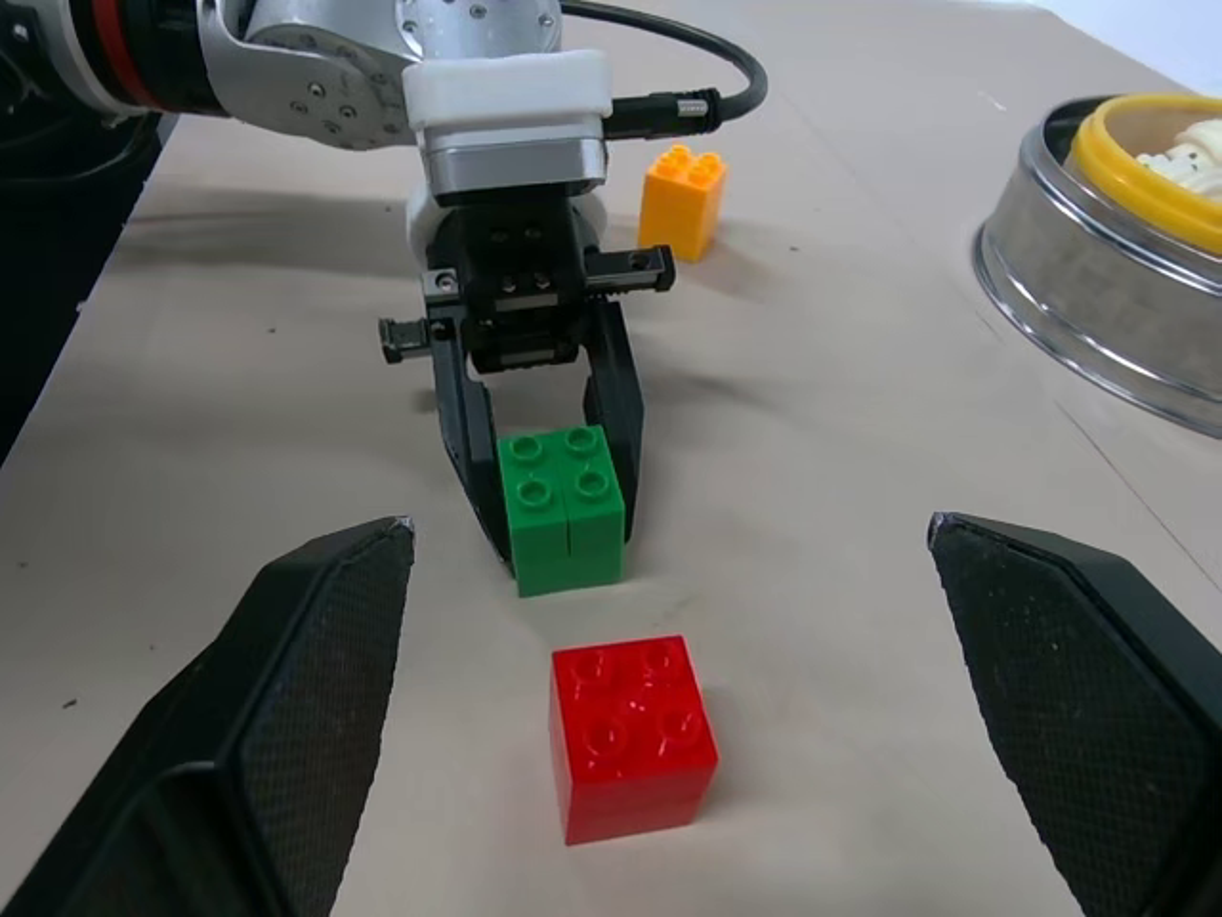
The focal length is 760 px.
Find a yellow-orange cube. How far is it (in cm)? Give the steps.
Position in the image: (684, 182)
Edge pixels: (644, 196), (718, 209)
Apparent size = √((718 − 644)² + (209 − 196)²) = 75 px
Physical size ≈ 3.4 cm
Depth = focal length × physical size / apparent size = 760 × 3.4 / 75 = 34.5 cm
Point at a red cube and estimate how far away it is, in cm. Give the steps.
Position in the image: (634, 749)
Edge pixels: (618, 644), (645, 829)
Apparent size = √((645 − 618)² + (829 − 644)²) = 187 px
Physical size ≈ 4.2 cm
Depth = focal length × physical size / apparent size = 760 × 4.2 / 187 = 17.1 cm
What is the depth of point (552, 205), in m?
0.22
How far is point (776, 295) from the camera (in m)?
0.34
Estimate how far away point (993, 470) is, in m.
0.27
